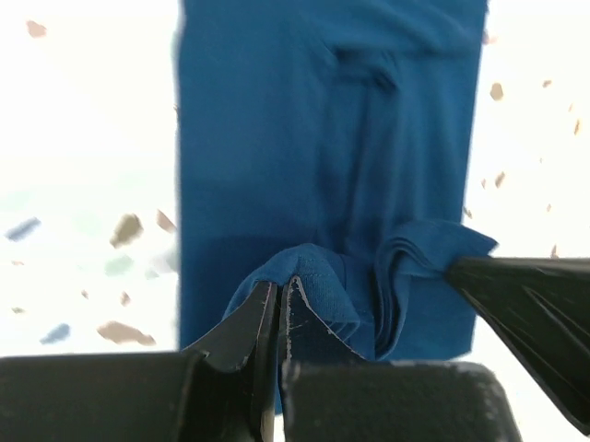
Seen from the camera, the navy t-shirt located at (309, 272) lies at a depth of 16 cm.
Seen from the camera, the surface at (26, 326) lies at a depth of 18 cm.
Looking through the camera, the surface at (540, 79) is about 30 cm away.
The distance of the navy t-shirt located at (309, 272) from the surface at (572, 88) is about 32 cm.
